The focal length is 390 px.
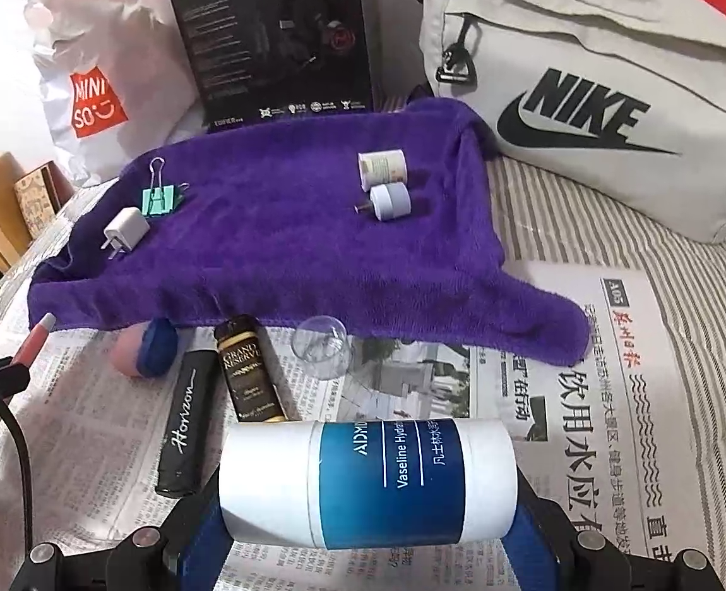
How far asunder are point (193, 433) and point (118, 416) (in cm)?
6.6

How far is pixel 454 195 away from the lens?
264 mm

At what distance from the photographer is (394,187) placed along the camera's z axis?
0.246 m

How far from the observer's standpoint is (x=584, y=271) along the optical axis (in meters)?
0.207

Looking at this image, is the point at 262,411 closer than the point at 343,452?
No

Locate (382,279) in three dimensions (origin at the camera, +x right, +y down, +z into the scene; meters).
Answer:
(0.009, -0.007, 0.173)

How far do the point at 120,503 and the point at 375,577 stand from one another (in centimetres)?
13.1

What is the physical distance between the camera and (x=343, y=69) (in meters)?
0.373

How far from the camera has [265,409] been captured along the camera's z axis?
167 mm

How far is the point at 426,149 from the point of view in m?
0.306

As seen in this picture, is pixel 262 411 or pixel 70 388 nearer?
pixel 262 411

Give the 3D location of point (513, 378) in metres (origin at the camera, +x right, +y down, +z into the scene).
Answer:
(0.072, 0.038, 0.171)

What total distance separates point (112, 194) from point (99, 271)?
0.301ft

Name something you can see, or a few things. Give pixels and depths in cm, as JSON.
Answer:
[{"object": "newspaper", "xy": [583, 371], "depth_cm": 16.6}]

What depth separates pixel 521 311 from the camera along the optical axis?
6.42 inches

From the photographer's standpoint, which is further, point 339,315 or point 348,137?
point 348,137

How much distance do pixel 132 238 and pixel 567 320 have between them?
318 mm

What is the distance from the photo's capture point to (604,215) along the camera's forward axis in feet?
0.840
